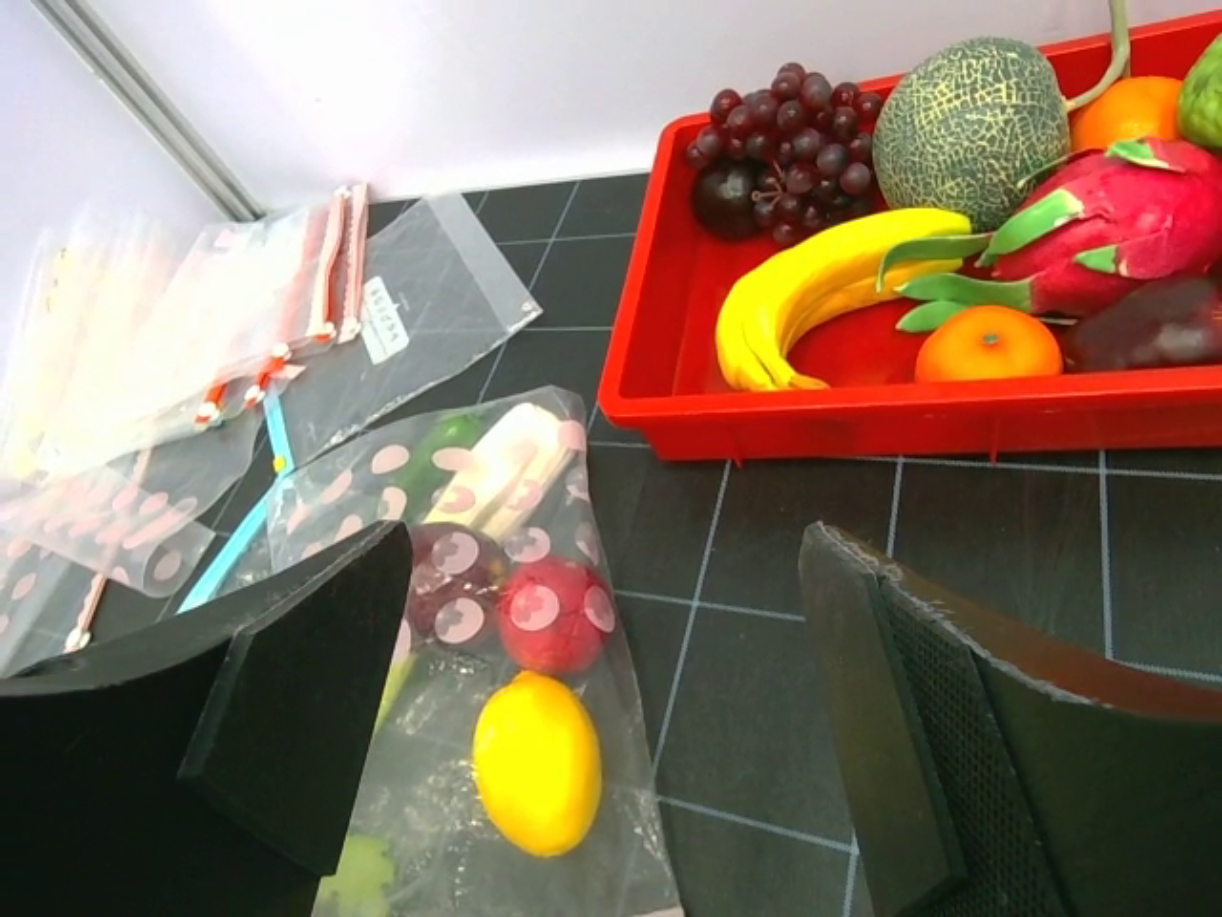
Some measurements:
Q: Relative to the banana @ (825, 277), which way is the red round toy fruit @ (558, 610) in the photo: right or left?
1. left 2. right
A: 1
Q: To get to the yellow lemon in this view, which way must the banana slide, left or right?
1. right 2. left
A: 2
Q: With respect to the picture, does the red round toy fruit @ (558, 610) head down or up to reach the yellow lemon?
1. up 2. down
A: 2
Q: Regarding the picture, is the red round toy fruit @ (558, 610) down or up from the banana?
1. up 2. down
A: 2
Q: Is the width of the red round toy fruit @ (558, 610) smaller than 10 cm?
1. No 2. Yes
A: 2
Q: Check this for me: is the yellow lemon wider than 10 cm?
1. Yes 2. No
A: 2
